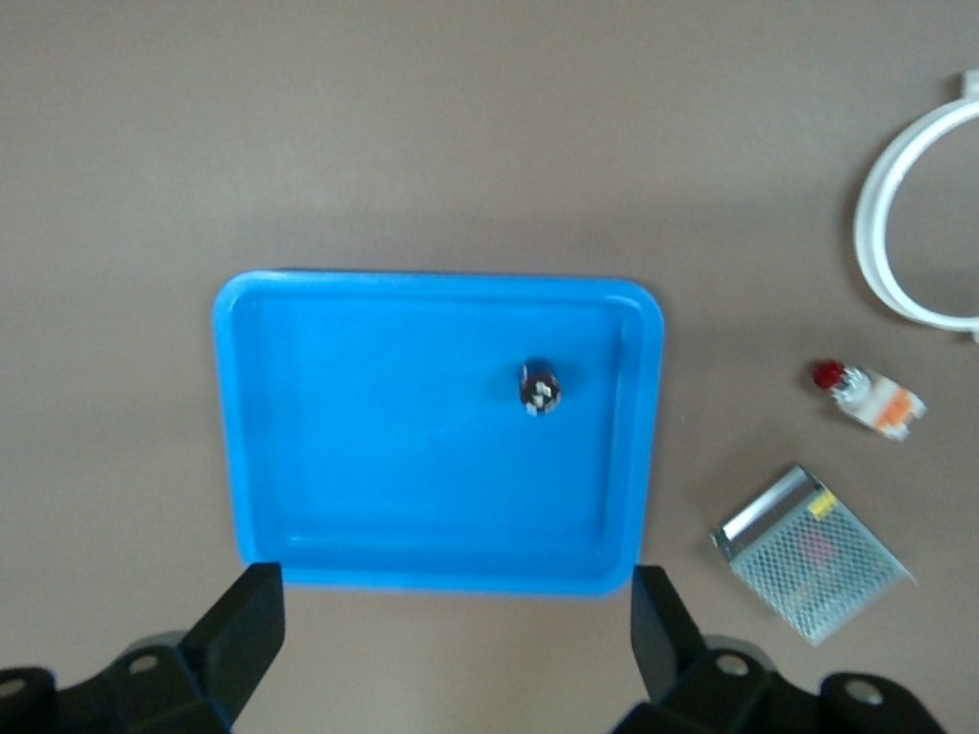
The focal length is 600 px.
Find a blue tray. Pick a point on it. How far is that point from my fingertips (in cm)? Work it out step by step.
Where the fingertips would meet: pixel (457, 597), depth ≈ 16.4 cm
Blue tray: pixel (392, 465), depth ≈ 48.8 cm
Forward = object depth − fingertip depth = 48.8 − 16.4 = 32.4 cm
Right of the fingertips ≈ -7.3 cm
Down from the fingertips ≈ 1.3 cm
Straight-line distance = √(forward² + right² + down²) = √(32.4² + (-7.3)² + 1.3²) = 33.2 cm
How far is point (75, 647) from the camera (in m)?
0.538
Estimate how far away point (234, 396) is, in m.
0.450
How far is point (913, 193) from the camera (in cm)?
43.1
